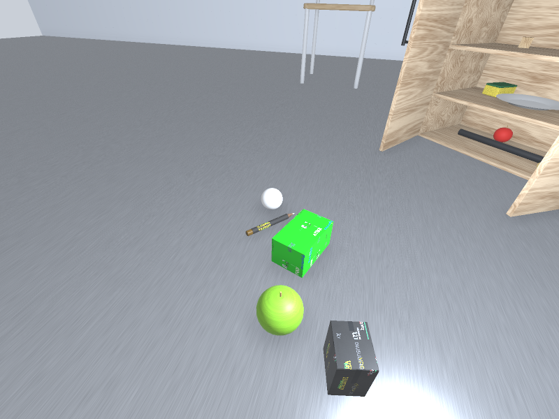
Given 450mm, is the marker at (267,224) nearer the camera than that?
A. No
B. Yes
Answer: A
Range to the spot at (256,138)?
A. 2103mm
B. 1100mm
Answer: B
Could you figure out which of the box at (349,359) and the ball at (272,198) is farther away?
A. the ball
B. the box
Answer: A
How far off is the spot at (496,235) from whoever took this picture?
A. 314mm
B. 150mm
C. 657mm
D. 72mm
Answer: C
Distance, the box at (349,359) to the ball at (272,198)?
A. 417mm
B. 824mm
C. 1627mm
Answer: A
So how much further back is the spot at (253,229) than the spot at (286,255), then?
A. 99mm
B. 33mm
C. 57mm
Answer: A
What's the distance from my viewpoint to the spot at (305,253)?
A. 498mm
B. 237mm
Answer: A
